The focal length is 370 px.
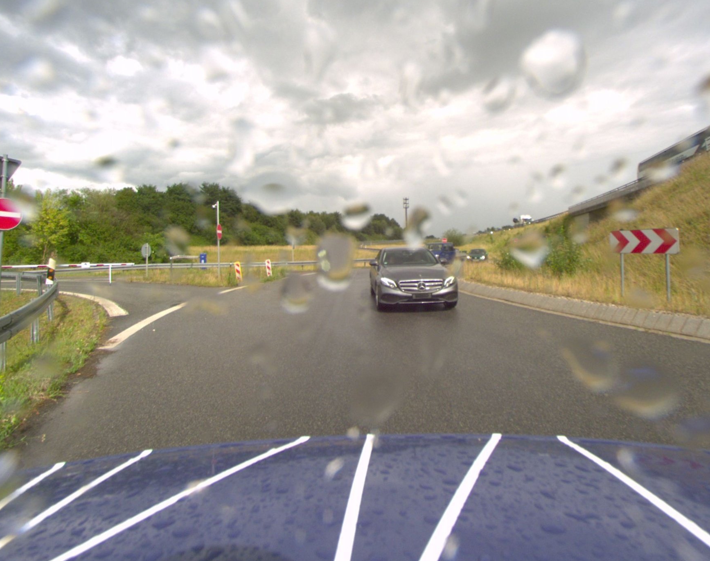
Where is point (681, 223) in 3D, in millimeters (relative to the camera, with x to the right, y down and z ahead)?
(10612, -1847, 11430)

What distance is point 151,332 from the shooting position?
774cm

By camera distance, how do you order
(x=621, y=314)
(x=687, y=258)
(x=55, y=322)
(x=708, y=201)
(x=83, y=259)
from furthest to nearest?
(x=83, y=259) > (x=708, y=201) > (x=687, y=258) > (x=55, y=322) > (x=621, y=314)

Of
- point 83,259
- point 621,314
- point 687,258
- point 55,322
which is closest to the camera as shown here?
point 621,314

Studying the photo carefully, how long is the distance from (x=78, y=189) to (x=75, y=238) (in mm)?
6080

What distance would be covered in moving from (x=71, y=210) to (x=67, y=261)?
520 centimetres

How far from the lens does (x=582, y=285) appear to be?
9.78m

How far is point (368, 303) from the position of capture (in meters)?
10.6

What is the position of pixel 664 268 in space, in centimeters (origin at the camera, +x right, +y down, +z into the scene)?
(847, -33, 976)

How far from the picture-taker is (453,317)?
820 centimetres

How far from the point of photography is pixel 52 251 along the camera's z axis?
3360 cm

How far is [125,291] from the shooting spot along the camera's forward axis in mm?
15246

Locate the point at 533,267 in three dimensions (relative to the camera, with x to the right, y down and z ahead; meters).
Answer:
(7.46, -0.57, 15.12)

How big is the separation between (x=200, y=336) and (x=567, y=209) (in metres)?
62.8

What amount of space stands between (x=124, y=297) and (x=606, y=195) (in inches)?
1888

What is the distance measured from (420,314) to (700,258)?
7.67m

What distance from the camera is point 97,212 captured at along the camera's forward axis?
37.8 m

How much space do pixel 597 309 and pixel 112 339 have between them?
31.5ft

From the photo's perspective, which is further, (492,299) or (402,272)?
(492,299)

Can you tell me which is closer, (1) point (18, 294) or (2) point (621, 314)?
(2) point (621, 314)

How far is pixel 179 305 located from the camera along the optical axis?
1124cm

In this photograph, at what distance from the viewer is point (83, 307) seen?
1063cm

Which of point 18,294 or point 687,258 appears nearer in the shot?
point 687,258
